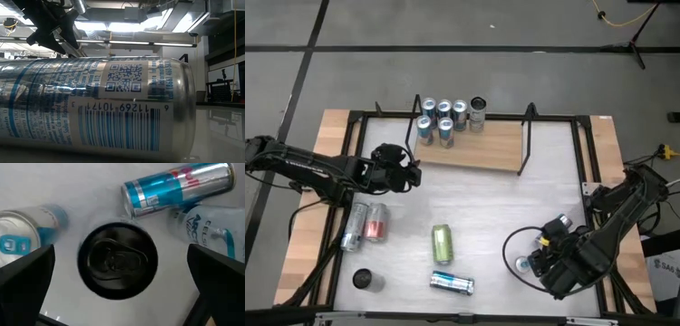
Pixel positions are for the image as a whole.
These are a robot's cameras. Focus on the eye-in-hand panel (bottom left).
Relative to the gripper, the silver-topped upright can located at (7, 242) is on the left.
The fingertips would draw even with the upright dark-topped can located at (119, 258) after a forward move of 1.6 centimeters.
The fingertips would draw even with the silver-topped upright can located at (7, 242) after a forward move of 3.7 centimeters.
